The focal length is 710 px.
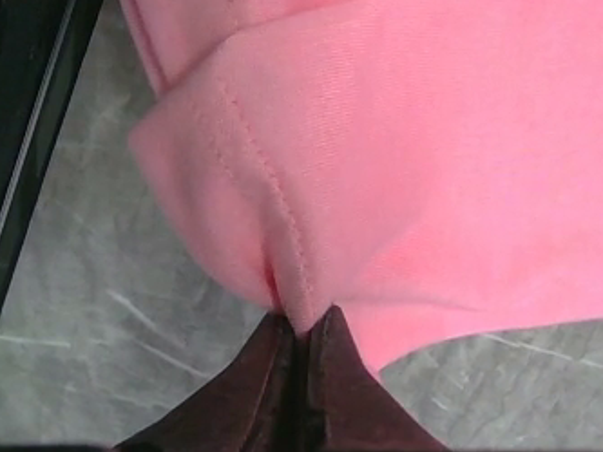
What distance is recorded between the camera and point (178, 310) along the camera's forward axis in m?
0.183

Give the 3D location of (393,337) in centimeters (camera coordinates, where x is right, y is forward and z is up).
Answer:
(2.3, 17.8, -2.8)

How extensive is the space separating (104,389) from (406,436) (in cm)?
13.1

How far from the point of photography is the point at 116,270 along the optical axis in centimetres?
17.7

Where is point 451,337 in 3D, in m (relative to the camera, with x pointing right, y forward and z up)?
(0.039, 0.185, -0.029)

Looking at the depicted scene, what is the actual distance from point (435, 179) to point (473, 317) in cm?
4.2

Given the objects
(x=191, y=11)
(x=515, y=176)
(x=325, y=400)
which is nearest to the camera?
(x=325, y=400)

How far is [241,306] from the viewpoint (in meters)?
0.184

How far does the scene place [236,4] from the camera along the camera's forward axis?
0.469ft

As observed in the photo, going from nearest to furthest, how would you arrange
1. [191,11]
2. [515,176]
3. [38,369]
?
[191,11]
[515,176]
[38,369]

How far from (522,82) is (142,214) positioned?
0.093m

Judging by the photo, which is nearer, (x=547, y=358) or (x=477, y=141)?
(x=477, y=141)

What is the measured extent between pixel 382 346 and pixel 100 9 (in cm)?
10.2

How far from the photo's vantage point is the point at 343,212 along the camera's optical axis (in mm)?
156

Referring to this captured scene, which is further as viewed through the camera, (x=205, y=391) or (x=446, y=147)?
(x=446, y=147)

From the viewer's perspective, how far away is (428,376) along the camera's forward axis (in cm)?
19.7

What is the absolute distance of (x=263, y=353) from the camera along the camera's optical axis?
112 mm

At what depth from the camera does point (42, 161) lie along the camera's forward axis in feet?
0.538

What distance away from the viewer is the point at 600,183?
170 mm

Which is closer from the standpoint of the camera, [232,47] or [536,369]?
[232,47]

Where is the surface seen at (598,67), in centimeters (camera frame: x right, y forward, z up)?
(6.7, 15.9, 3.6)

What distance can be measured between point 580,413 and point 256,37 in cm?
14.6

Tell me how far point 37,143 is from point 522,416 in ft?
0.496
